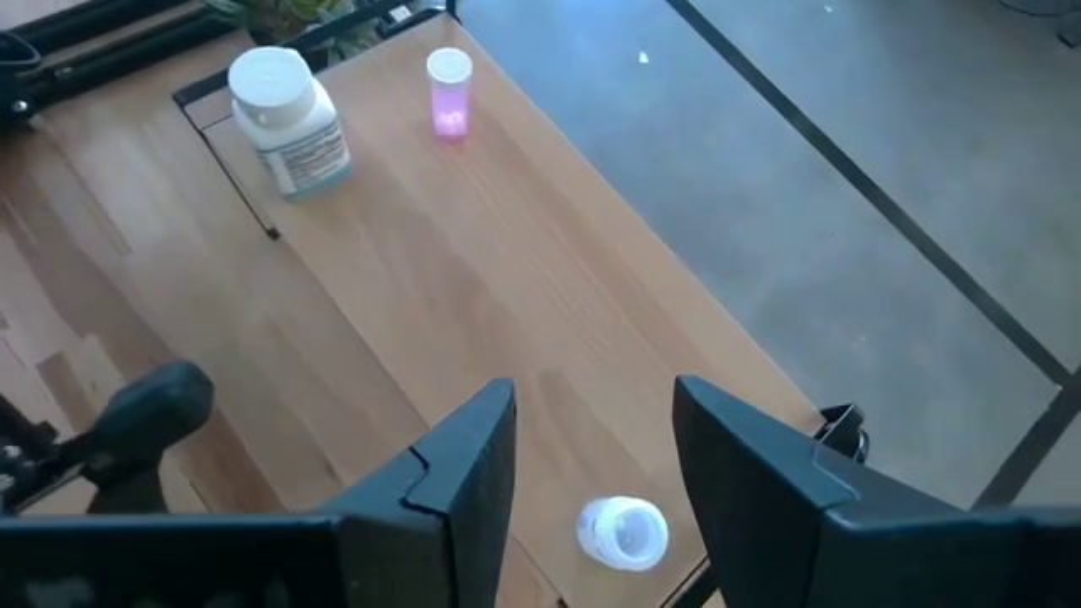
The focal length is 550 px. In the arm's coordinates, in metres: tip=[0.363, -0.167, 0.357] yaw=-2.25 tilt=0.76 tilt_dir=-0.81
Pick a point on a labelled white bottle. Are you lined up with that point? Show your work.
Labelled white bottle: pixel (291, 117)
Going straight down, the gripper lands at: (519, 484)
Error right in the image ≈ -0.131 m
Error up in the image ≈ 0.175 m
Image right, in the arm's axes = (cos(yaw), sin(yaw)) = (cos(-2.25), sin(-2.25)) = (-0.628, -0.778)
Image up, in the arm's axes = (-sin(yaw), cos(yaw)) = (0.778, -0.628)
Move = error right × image right + error up × image up = -0.131 × (-0.628, -0.778) + 0.175 × (0.778, -0.628) = (0.218, -0.008) m
Goal = tip + move = (0.363, -0.167) + (0.218, -0.008) = (0.581, -0.175) m
Distance to move = √(0.218² + (-0.008)²) = 0.218 m
Lined up (within 0.02 m)? 0.218 ≥ 0.02, so no
